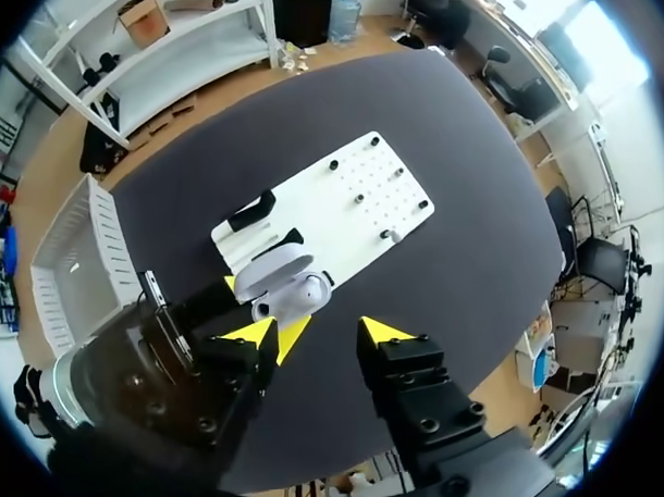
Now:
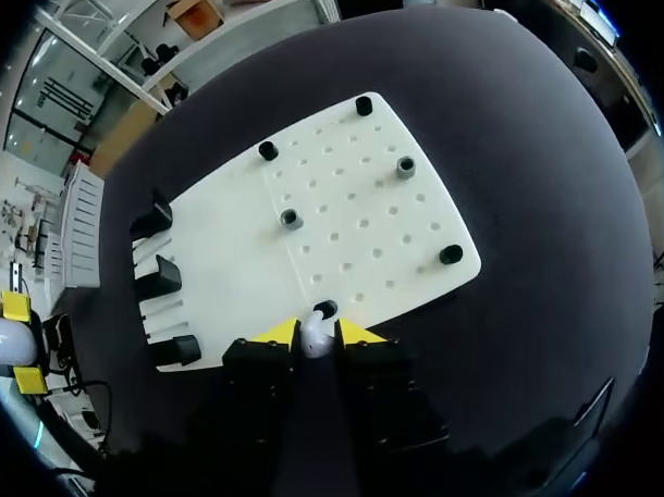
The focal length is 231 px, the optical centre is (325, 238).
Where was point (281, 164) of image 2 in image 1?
[341, 172]
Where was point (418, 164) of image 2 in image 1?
[404, 170]
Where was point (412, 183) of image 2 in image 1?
[402, 178]
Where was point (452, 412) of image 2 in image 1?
[443, 273]
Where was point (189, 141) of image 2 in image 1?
[251, 154]
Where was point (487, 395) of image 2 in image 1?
[454, 263]
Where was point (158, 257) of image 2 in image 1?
[294, 228]
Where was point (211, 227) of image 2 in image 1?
[307, 209]
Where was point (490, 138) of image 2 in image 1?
[429, 152]
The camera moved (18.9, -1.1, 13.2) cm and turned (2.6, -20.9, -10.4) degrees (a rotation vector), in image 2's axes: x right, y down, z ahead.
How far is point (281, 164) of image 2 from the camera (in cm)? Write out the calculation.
Match in image 1: (341, 172)
Lens distortion: small
Without the rotation = (341, 172) rotated by (-2.6, 20.9, 10.4) degrees = (443, 189)
Disparity in x = 443 - 281 = 162 px
Pixels from centre = 443 - 325 = 118 px
Depth = (focal length × move right - pixels from centre × move ahead) / disparity = (231 × 18.9 - 118 × 13.2) / 162 = (4365.9 - 1557.6) / 162 = 2808.3 / 162 = 17.3 cm
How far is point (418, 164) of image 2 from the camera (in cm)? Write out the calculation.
Match in image 1: (404, 170)
Lens distortion: too large to triangulate
Depth by eye ≈ 14.3 cm
